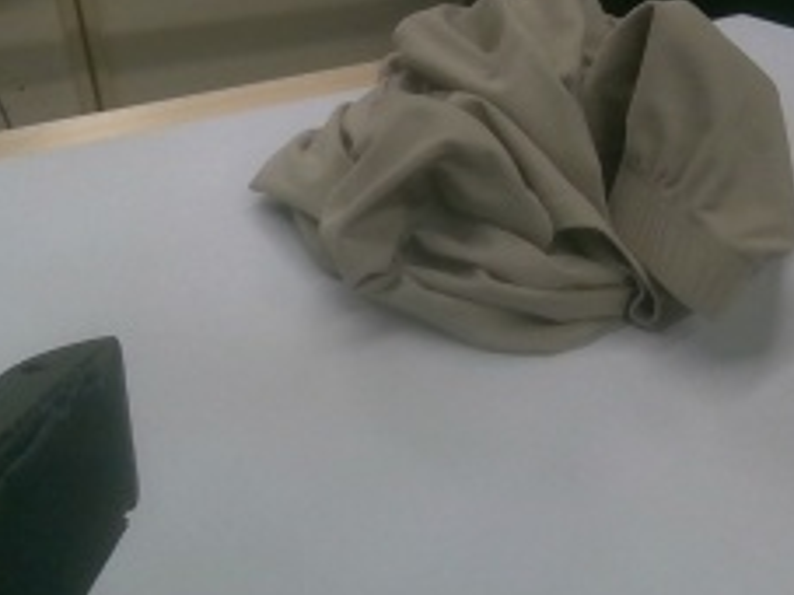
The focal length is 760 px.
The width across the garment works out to 15 cm.
